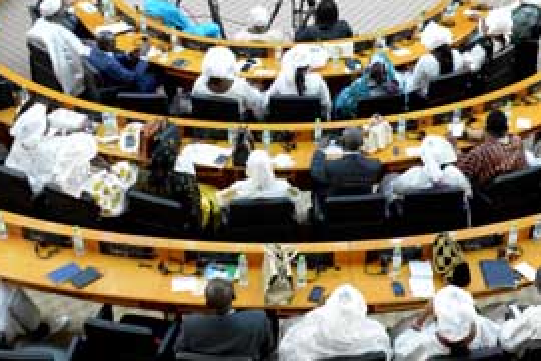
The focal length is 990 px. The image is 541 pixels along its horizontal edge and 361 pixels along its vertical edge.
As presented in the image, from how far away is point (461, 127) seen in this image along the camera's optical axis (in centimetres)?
870

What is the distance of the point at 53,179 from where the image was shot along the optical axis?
7987 mm

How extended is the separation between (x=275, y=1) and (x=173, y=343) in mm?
7796

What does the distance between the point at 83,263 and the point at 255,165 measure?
146 cm

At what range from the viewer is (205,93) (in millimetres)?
9094

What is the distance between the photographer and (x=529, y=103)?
920cm

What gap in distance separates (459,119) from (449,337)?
329 centimetres

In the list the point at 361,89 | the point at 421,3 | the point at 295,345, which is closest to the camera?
the point at 295,345

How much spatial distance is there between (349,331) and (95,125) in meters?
3.73

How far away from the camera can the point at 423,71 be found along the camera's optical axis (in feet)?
31.0

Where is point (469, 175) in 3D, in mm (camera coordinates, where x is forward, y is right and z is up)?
(7974, 1614, 42)

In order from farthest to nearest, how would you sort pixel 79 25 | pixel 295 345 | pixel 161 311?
pixel 79 25, pixel 161 311, pixel 295 345

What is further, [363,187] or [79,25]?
[79,25]

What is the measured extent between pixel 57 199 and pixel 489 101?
398 cm

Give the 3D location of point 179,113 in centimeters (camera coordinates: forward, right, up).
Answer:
(940, -87, 64)

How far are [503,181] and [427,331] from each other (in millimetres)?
2012

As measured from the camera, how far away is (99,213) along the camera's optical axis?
7.80 metres

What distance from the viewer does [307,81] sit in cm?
922

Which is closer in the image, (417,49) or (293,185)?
(293,185)

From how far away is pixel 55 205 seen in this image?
26.0 feet

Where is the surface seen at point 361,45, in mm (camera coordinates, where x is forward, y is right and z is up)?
(10167, 950, 1407)

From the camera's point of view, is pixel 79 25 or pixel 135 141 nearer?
pixel 135 141

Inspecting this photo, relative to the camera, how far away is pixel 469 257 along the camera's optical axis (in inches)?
279
